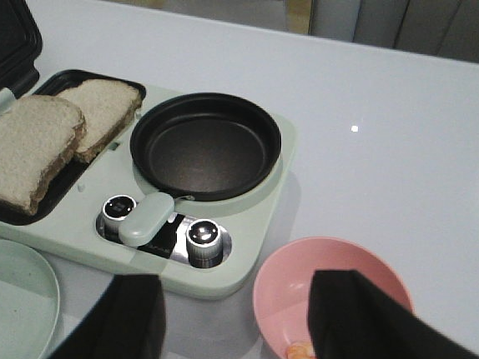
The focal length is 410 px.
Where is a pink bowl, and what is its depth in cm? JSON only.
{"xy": [282, 283], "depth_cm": 38.4}
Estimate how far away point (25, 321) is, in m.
0.386
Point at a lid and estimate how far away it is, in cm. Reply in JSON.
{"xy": [2, 41], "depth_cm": 50.5}
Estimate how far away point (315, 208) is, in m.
0.489
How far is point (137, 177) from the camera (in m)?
0.437
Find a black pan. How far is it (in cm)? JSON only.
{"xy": [204, 146], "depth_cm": 47.7}
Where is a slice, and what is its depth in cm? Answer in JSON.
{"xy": [9, 168], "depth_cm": 41.4}
